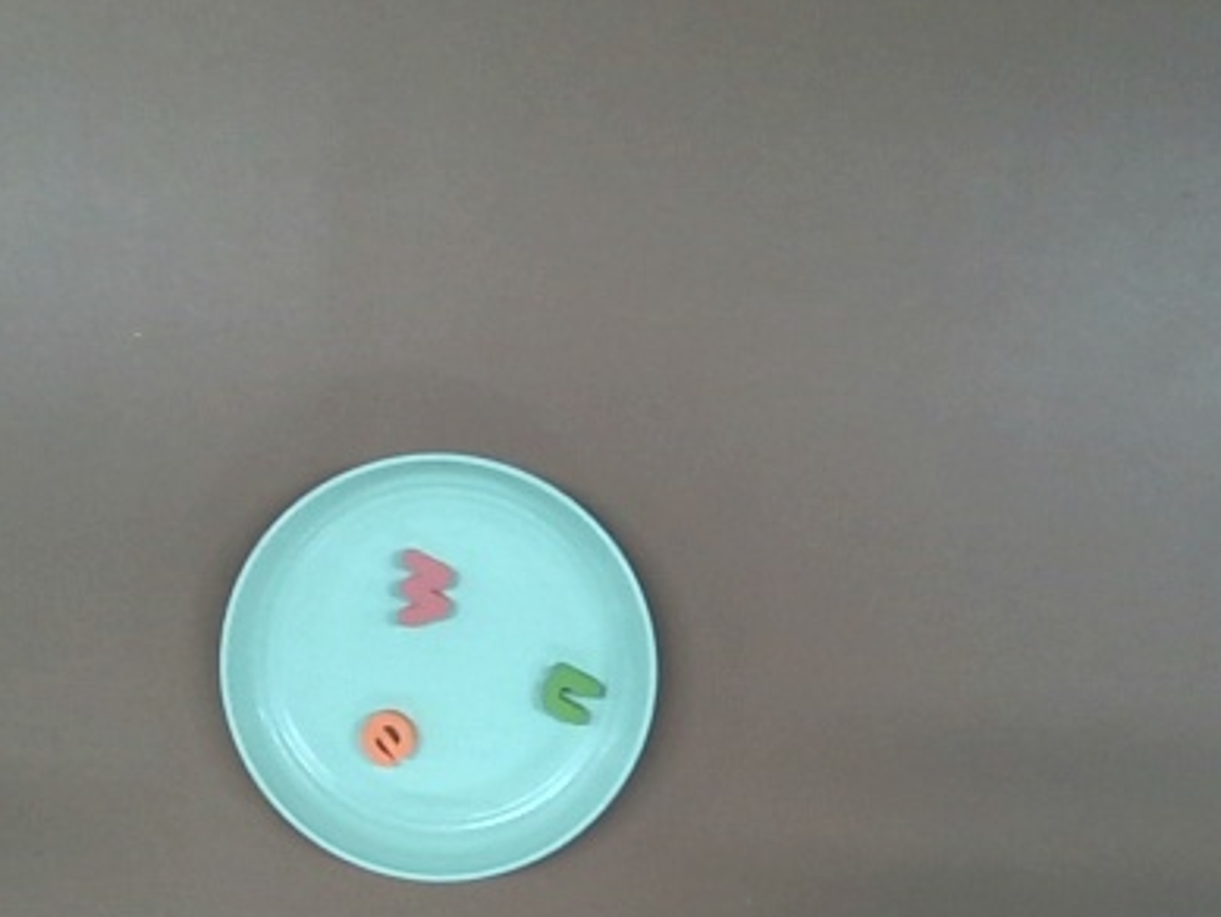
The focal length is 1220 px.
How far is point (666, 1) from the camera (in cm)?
52.5
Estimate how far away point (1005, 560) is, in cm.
55.4
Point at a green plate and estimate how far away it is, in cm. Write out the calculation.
Position in the image: (497, 802)
Opposite edges: (221, 667), (657, 667)
Span in pixels = 657 − 221 = 436 px
True span ≈ 19.9 cm
Depth = focal length × true span / span in pixels = 1220 × 19.9 / 436 = 55.7 cm
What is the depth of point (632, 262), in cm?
54.2
